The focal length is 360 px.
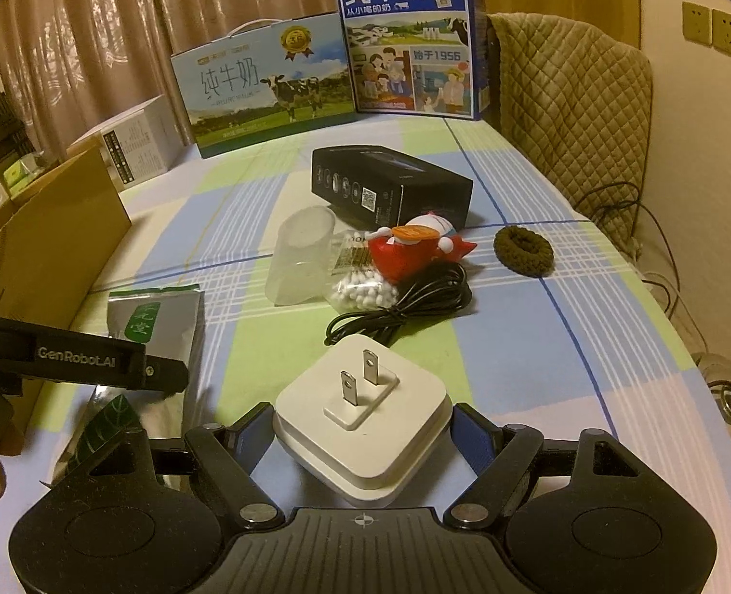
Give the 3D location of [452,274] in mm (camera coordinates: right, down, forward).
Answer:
(53, -14, 218)

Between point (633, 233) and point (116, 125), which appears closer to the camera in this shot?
point (116, 125)

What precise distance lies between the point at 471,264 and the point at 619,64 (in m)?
0.682

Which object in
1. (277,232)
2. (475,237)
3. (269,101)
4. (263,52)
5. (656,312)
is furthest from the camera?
(269,101)

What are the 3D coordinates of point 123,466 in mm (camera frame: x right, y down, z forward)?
(-60, 41, 66)

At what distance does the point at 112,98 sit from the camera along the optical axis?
1144mm

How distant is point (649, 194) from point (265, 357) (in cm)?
89.7

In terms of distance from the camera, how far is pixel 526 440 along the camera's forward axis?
82 millimetres

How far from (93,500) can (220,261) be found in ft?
0.945

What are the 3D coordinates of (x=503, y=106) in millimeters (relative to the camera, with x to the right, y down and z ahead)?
(253, -356, 566)

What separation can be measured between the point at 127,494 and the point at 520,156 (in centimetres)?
47.6

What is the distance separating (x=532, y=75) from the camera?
52.9 cm

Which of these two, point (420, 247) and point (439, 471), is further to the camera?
point (420, 247)

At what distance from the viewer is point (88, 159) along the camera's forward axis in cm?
31.6

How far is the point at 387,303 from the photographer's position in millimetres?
225

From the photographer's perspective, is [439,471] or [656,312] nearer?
[439,471]

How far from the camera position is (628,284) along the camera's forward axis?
0.225 meters

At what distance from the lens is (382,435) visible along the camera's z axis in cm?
11.2

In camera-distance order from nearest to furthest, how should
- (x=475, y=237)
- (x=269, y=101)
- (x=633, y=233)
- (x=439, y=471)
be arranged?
(x=439, y=471)
(x=475, y=237)
(x=269, y=101)
(x=633, y=233)

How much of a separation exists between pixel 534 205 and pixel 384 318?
20.9 centimetres

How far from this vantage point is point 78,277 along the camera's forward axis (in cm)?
29.9

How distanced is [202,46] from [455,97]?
0.406 m

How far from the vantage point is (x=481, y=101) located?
49.0cm
